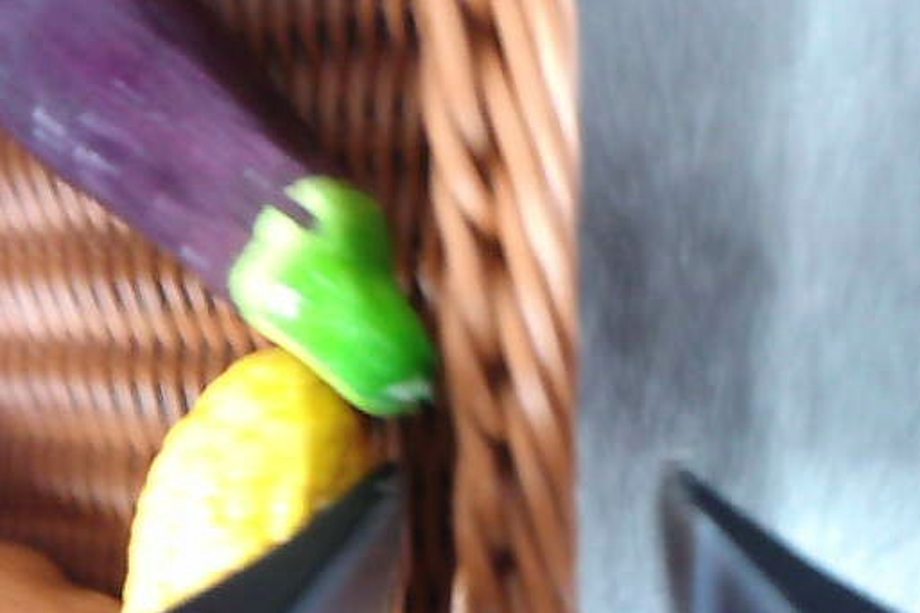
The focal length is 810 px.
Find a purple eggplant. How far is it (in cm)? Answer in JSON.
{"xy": [103, 97], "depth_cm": 11.7}
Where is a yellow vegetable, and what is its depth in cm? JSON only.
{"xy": [246, 456], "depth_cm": 12.3}
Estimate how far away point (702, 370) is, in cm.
14.6
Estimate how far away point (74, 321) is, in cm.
17.5
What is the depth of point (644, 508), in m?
0.154
